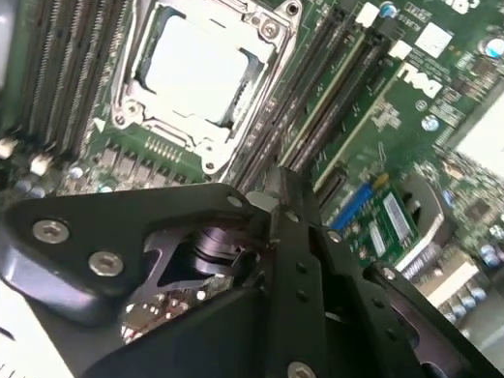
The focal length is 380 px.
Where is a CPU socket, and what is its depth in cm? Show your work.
Location: (205, 54)
Opposite edges: (120, 53), (271, 91)
Apparent size = √((271 - 120)² + (91 - 53)²) = 156 px
True size ≈ 7.9 cm
Depth = focal length × true size / apparent size = 380 × 7.9 / 156 = 19.2 cm
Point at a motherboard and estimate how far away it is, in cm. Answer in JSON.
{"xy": [418, 98], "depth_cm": 19.9}
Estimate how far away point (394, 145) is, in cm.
21.3
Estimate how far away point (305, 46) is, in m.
0.188
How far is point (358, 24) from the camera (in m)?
0.169
